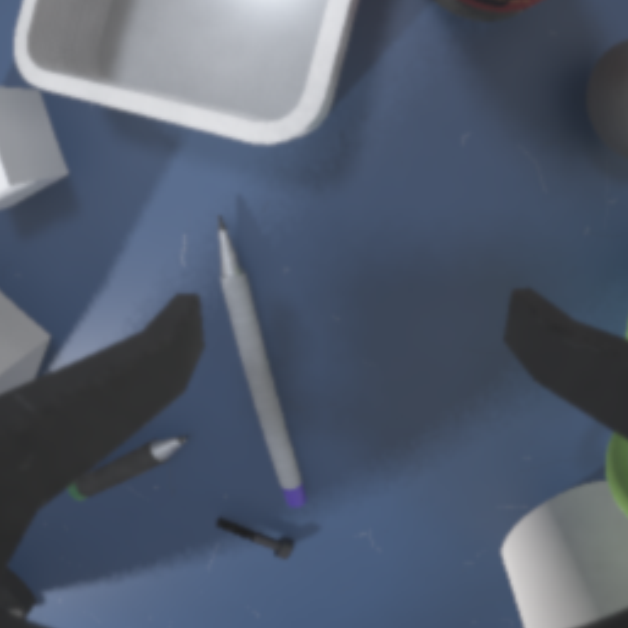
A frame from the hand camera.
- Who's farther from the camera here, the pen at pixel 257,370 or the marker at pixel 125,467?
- The marker.
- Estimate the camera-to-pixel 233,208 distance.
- 0.148m.
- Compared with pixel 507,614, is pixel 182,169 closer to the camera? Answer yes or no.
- Yes.
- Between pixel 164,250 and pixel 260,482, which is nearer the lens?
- Pixel 164,250.
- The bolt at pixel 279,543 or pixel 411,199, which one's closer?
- Pixel 411,199.
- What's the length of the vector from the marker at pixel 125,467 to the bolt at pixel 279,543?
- 0.078m.
